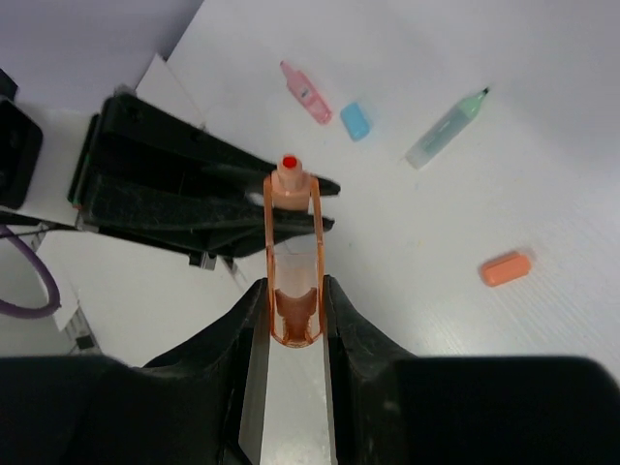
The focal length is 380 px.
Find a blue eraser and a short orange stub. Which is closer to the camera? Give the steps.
Blue eraser: at (356, 123), depth ≈ 44.7 cm
Short orange stub: at (513, 265), depth ≈ 36.5 cm
Comparison: 36.5 < 44.7
Closer: short orange stub
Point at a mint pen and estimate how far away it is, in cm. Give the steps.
Location: (463, 111)
Edges: (441, 118), (458, 134)
Size in pixels = √((458 - 441)² + (134 - 118)²) = 23 px
True size ≈ 2.5 cm
Depth = focal length · true size / size in pixels = 380 · 2.5 / 23 = 41.3 cm
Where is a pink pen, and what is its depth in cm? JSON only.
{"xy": [300, 86], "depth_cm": 49.3}
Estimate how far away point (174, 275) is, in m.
0.645
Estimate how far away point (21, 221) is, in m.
0.221
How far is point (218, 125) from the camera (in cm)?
58.3
